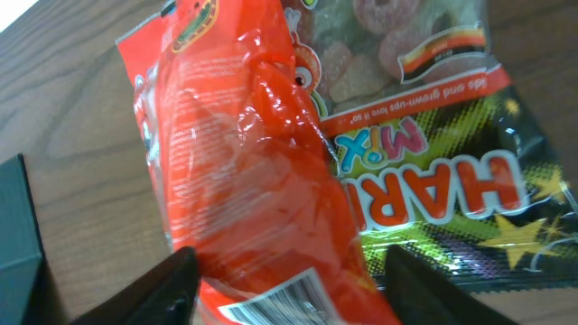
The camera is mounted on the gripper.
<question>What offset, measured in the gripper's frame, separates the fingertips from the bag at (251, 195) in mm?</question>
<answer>left by 11, then up by 24, then forward by 6</answer>
